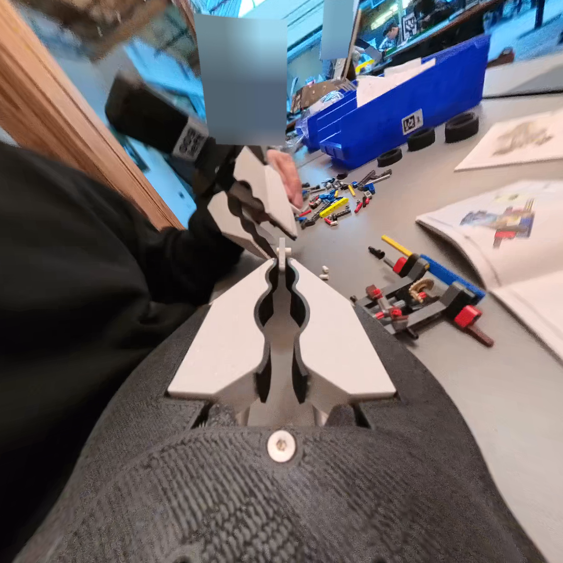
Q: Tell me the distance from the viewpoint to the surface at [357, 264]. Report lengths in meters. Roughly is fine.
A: 0.26 meters
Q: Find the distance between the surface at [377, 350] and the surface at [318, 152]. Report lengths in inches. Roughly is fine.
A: 35 inches
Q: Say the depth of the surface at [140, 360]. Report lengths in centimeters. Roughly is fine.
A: 27 centimeters
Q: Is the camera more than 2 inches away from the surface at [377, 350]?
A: Yes
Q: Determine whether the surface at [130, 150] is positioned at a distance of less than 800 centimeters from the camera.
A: Yes
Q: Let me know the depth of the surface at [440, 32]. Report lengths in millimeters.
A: 2198 millimeters
